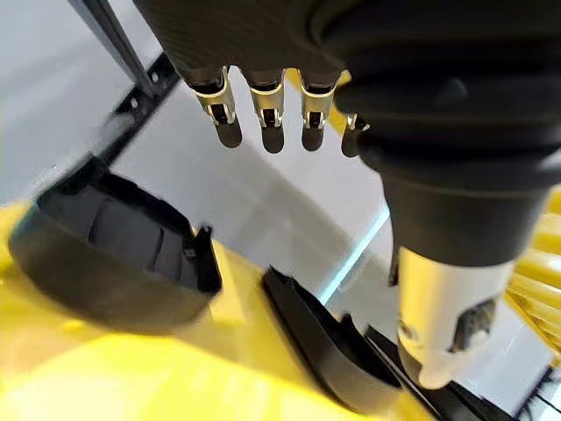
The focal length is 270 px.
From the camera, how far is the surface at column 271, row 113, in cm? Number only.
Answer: 17.8
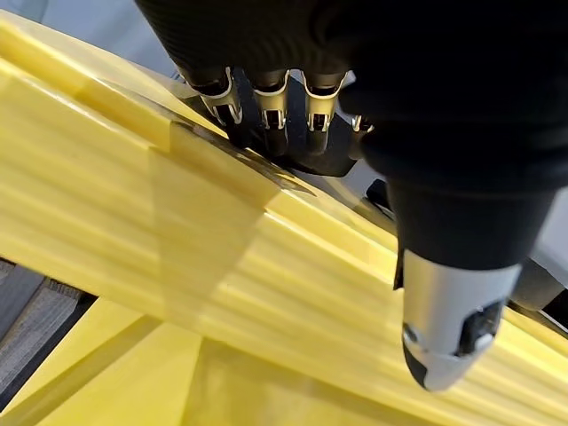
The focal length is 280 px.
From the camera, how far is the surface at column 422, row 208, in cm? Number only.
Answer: 6.0
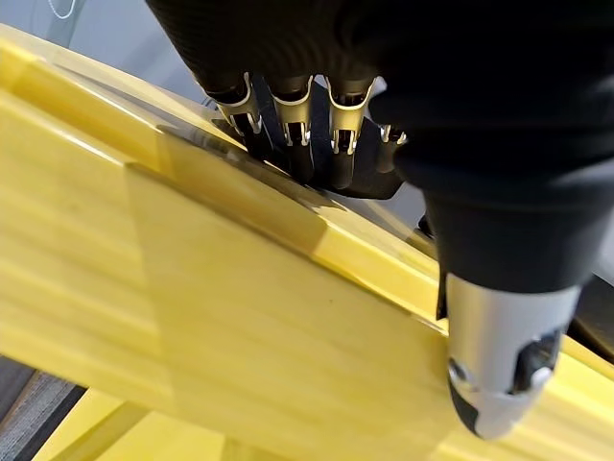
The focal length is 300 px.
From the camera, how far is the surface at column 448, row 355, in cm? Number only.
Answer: 7.8
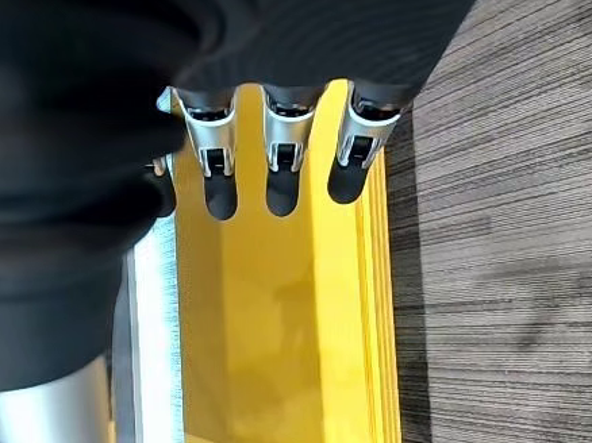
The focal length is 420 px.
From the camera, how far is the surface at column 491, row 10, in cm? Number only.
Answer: 62.1
